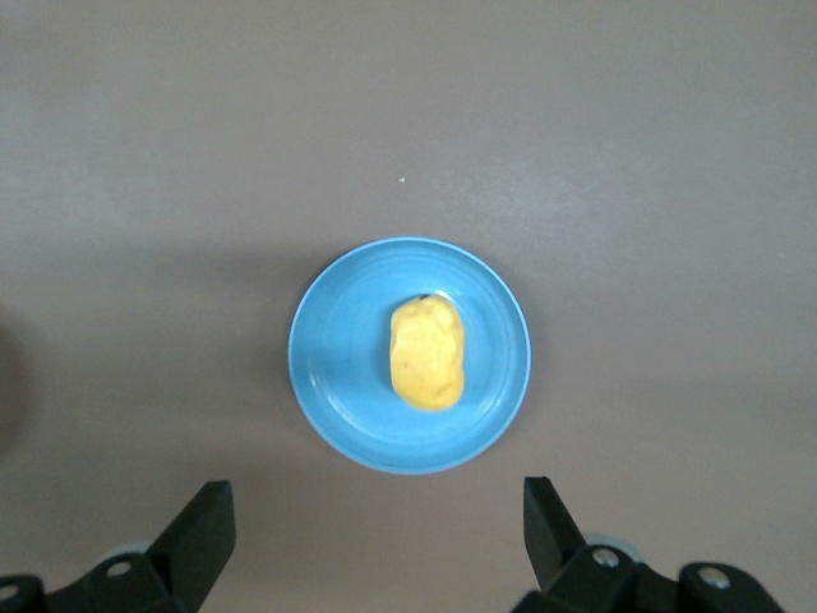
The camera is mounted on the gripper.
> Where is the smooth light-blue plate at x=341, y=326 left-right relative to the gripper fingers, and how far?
4.5 cm to the left
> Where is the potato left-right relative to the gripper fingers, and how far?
2.4 cm to the right
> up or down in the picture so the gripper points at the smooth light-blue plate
up
